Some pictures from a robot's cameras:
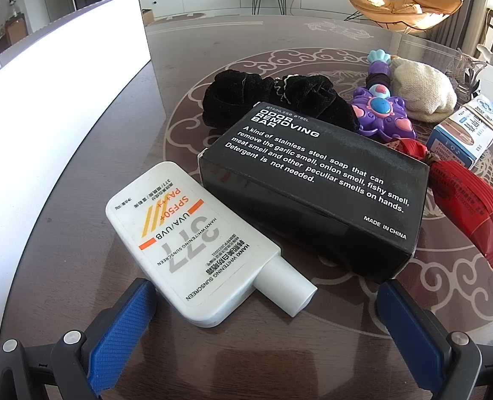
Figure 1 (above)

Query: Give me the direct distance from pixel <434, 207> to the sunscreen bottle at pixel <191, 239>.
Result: about 14.2 centimeters
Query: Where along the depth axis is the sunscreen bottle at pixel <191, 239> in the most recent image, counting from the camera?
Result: about 11.2 centimeters
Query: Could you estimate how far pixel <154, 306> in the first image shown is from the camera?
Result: about 10.7 centimeters
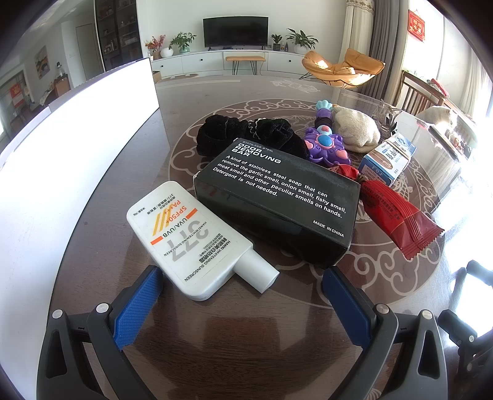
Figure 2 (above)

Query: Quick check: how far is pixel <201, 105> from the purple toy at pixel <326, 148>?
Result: about 21.0 centimeters
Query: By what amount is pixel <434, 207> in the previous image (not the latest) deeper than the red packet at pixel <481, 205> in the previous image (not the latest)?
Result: about 5.5 centimeters
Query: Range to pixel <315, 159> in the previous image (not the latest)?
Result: about 11.1 centimeters
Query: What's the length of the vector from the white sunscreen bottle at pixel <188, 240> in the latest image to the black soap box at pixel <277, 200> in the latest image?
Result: about 5.7 centimeters
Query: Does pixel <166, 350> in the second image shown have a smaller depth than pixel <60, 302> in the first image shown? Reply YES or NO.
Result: YES
